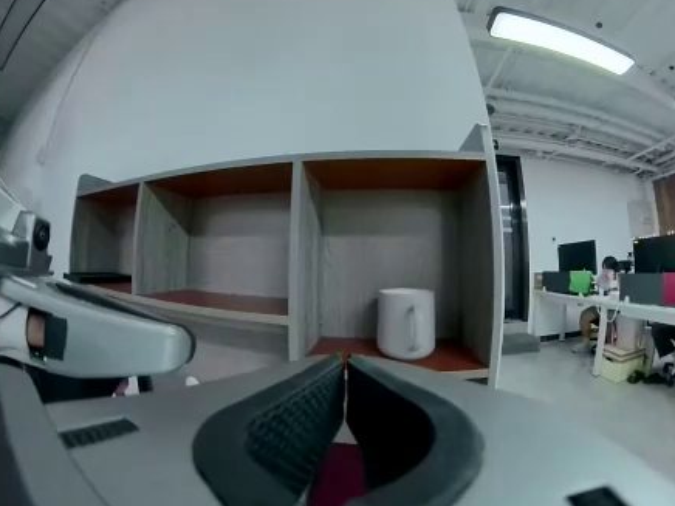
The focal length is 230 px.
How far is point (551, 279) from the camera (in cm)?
234.1
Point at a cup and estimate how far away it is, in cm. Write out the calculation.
Position in the image: (406, 324)
Edge pixels: (376, 324), (435, 324)
Apparent size = 435 - 376 = 59 px
Real size ≈ 8.2 cm
Depth = focal length × real size / apparent size = 230 × 8.2 / 59 = 32.0 cm
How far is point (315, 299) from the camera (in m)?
0.36
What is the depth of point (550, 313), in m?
2.61
